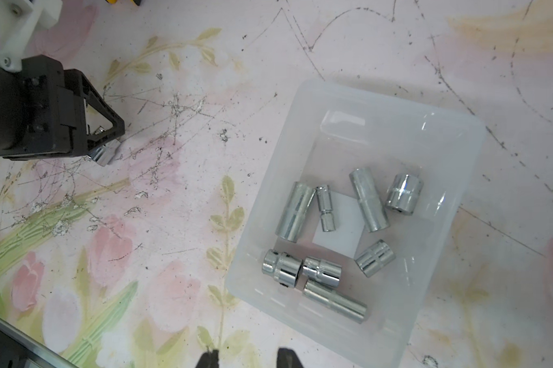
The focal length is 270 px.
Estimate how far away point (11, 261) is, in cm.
35.0
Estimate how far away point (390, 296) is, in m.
0.216
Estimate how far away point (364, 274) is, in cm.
22.4
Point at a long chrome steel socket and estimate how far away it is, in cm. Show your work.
Position in the image: (371, 206)
Edge pixels: (359, 168), (379, 230)
Size in pixels = sqrt((379 - 359)^2 + (230 - 168)^2) = 65 px
True size ≈ 4.8 cm
Depth = focal length * true size / size in pixels = 270 * 4.8 / 65 = 19.9 cm
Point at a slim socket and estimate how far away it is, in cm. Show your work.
Position in the image: (293, 218)
Edge pixels: (285, 239), (305, 185)
Size in pixels = sqrt((305 - 285)^2 + (239 - 185)^2) = 58 px
True size ≈ 4.7 cm
Depth = focal length * true size / size in pixels = 270 * 4.7 / 58 = 21.9 cm
